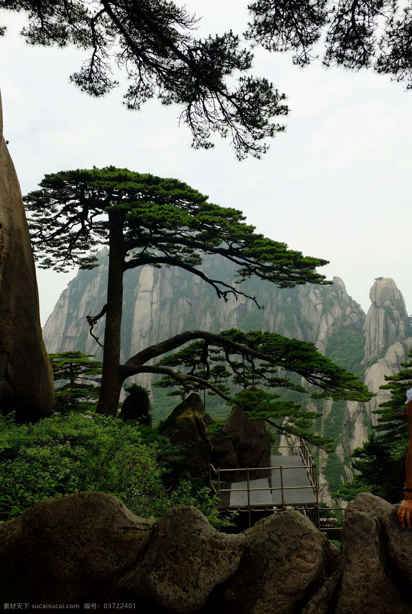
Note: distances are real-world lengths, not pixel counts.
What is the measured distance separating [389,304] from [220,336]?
208 ft

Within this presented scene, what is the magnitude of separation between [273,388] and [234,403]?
5721 cm

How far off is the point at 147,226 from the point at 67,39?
621 centimetres

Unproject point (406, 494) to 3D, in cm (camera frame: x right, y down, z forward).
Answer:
(136, 128, 275)

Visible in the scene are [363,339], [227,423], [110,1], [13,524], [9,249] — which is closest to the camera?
[13,524]

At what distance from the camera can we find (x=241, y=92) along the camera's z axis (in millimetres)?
6051

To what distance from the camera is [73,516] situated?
127 inches

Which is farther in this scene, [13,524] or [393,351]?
[393,351]

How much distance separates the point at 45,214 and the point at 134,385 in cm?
656

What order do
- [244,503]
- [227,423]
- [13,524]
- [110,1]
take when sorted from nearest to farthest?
[13,524]
[110,1]
[244,503]
[227,423]

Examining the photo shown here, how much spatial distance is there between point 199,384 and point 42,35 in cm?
1004

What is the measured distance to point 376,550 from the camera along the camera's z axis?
286 cm

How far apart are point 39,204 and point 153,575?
1270 centimetres

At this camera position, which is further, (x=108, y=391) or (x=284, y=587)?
(x=108, y=391)

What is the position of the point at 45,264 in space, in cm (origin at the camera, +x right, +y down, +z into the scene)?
(-574, -151, 1448)

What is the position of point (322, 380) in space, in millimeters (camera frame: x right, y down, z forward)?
(3072, 1942, 10703)

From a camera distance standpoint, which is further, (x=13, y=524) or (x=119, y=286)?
(x=119, y=286)

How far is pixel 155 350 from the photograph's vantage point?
12.2 metres

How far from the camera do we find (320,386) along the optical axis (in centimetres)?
1059

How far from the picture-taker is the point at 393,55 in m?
5.49

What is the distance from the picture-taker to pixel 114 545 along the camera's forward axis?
3.17m

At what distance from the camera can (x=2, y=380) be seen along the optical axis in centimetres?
827

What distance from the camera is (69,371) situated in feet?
61.7
